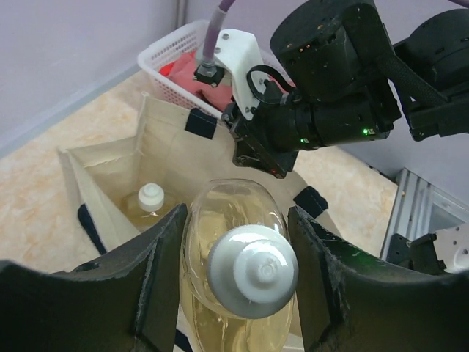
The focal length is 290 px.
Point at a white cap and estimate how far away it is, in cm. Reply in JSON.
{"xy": [253, 264], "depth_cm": 9.6}
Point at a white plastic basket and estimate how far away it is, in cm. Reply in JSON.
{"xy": [186, 39], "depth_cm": 69.9}
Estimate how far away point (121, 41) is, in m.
0.655
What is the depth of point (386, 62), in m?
0.188
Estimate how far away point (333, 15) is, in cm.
17.0
